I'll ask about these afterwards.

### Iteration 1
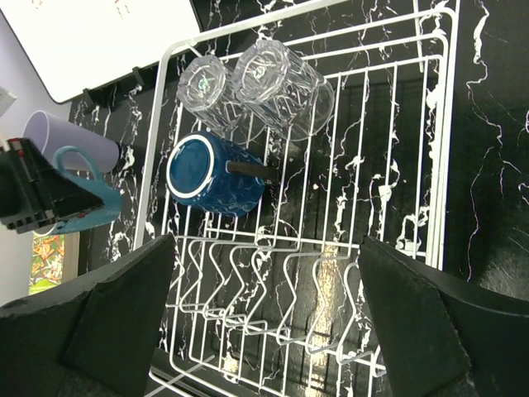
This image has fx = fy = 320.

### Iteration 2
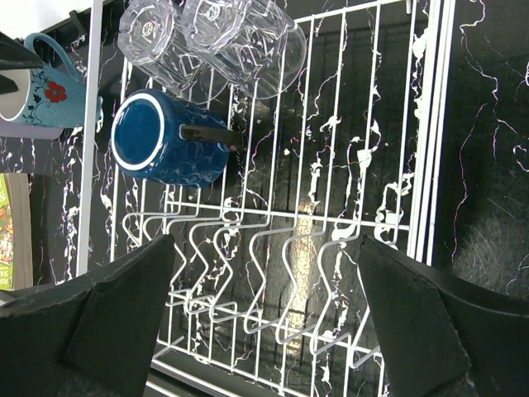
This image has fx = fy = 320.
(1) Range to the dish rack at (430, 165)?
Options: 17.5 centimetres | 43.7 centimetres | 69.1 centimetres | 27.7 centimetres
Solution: 27.7 centimetres
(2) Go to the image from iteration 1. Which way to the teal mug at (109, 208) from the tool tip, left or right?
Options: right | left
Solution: left
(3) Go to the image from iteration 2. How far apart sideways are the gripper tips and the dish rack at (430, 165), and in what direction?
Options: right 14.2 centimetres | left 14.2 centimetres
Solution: right 14.2 centimetres
